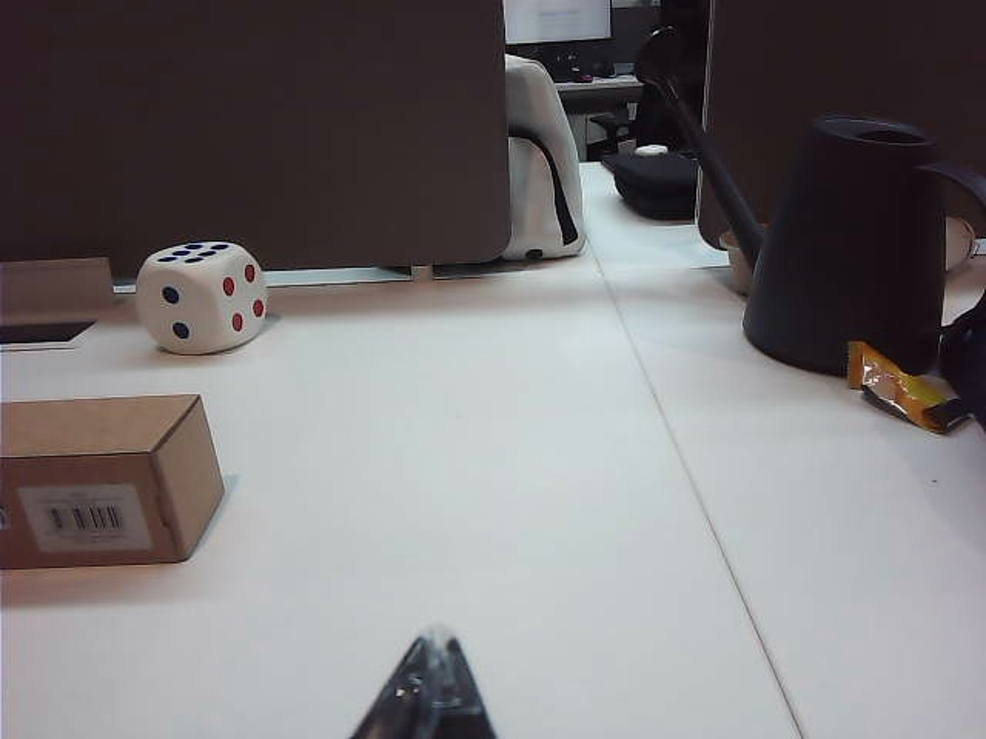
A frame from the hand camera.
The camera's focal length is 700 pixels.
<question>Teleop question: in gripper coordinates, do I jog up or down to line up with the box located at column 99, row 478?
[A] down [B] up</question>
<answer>[A] down</answer>
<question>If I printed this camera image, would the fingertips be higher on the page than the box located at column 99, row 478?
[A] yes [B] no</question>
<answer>[B] no</answer>
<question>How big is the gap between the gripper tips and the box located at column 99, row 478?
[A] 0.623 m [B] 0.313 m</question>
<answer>[B] 0.313 m</answer>
